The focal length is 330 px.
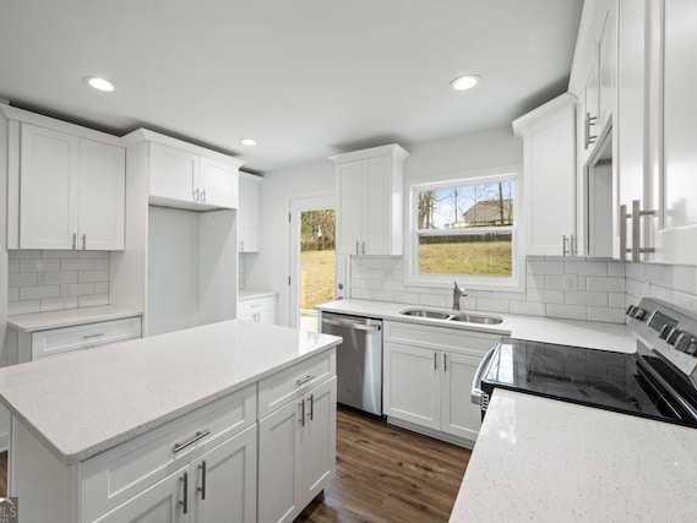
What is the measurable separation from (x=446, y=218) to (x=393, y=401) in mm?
1741

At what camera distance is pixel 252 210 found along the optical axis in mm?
4255

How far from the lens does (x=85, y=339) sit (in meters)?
2.45

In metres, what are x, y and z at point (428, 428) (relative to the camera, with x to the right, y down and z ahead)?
(0.61, 1.29, 2.59)

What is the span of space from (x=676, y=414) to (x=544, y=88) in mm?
2071

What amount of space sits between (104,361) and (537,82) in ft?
9.55

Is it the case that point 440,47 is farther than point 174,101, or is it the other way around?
point 174,101

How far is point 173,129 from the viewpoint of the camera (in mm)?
2862

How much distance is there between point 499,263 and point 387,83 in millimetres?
1794

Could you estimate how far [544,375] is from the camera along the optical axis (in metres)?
1.35

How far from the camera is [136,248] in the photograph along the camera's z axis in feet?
9.33

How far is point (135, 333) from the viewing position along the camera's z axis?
2.75 meters

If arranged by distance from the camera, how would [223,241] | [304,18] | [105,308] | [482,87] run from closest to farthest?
[304,18] → [482,87] → [105,308] → [223,241]

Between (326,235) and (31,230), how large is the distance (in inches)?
104

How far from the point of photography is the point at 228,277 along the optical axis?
3619 mm

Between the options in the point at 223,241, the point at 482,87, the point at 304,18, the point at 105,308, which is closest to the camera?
the point at 304,18

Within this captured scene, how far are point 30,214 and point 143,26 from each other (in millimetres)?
1785

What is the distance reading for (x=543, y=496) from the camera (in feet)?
2.17

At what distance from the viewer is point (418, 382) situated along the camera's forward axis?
2609 millimetres

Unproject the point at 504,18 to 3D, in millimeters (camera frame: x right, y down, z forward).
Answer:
(737, -1159, 1616)

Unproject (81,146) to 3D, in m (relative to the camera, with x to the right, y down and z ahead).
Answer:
(-2.22, -0.96, 2.63)

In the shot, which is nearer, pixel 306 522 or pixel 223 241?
pixel 306 522

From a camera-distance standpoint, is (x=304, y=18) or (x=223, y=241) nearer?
(x=304, y=18)
